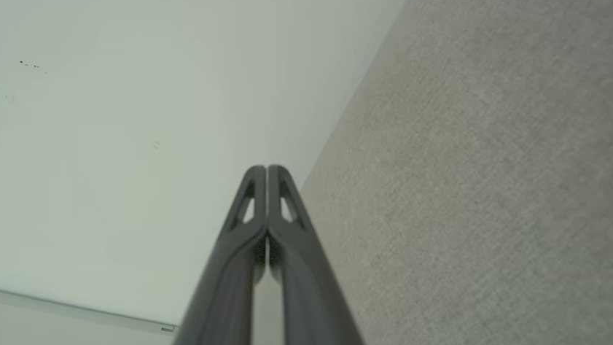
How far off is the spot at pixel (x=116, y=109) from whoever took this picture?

~63.4 cm

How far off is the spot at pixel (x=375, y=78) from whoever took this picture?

~38.9 cm

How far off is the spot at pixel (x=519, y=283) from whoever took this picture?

~18.2 cm

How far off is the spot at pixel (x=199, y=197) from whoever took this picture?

~77.8 cm

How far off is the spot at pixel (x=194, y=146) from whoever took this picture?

~69.9 cm

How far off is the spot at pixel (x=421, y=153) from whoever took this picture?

~27.2 cm

